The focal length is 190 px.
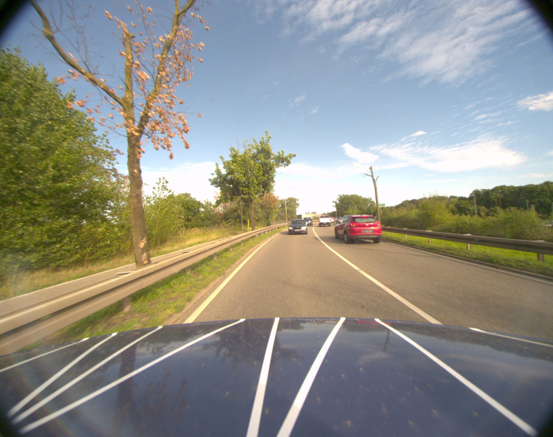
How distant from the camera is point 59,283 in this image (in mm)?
5716

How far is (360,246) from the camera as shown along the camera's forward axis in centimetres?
1076

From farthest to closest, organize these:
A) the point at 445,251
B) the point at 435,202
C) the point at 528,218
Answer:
the point at 435,202
the point at 528,218
the point at 445,251

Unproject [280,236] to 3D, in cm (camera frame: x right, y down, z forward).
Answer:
(29, 140, 1764)

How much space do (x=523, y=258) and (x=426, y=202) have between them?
373 inches

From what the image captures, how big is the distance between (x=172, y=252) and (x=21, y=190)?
6.02 meters

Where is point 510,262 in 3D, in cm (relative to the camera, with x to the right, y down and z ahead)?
(691, 124, 578)

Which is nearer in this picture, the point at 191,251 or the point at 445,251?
the point at 445,251

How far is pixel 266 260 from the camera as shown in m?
7.88

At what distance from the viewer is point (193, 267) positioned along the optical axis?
482 cm

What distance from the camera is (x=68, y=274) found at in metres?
7.08

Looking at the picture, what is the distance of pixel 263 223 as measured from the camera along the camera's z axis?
33.6 meters

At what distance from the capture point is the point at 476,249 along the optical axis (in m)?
7.72

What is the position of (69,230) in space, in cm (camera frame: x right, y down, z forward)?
(-754, 37, 703)

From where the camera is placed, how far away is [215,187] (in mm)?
15568

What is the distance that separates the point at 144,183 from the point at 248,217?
12.8m

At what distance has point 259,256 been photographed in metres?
8.63

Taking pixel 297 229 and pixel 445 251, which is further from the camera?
pixel 297 229

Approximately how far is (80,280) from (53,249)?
57.2 inches

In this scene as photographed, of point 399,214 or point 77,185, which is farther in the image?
point 399,214

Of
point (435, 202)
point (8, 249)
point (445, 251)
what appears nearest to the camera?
point (8, 249)

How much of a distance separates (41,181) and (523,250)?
46.1 feet

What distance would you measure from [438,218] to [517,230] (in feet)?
15.7
